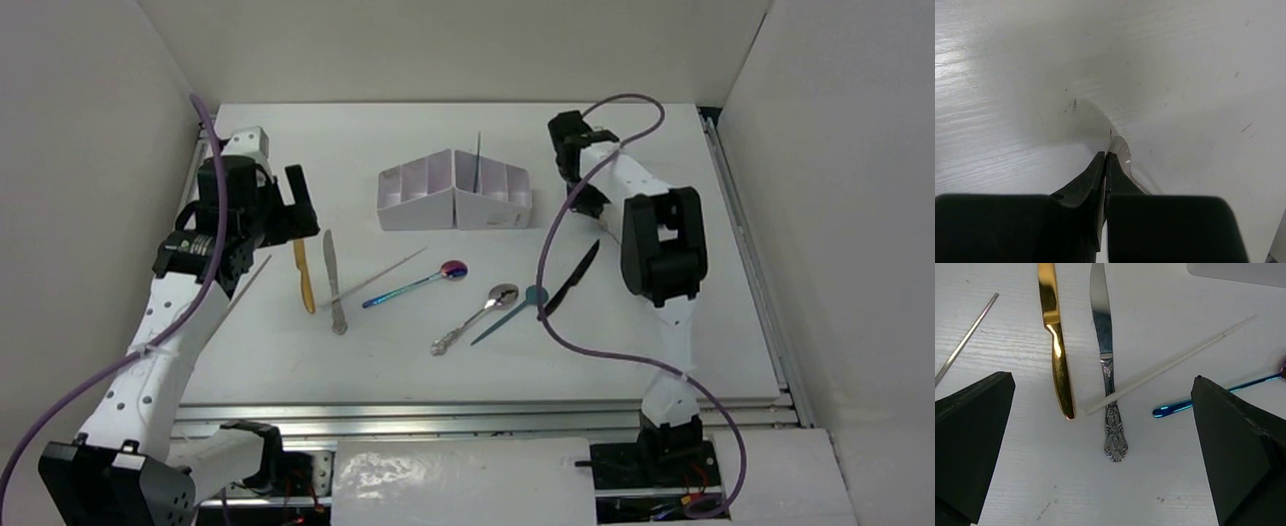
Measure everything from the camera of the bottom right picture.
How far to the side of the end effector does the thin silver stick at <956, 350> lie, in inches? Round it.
6 to the left

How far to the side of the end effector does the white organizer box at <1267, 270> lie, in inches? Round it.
6 to the right

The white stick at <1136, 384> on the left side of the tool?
no

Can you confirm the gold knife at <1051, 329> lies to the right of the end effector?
no

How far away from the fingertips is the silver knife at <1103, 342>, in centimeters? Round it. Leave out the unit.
22

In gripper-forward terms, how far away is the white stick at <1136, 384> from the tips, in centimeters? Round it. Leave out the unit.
12

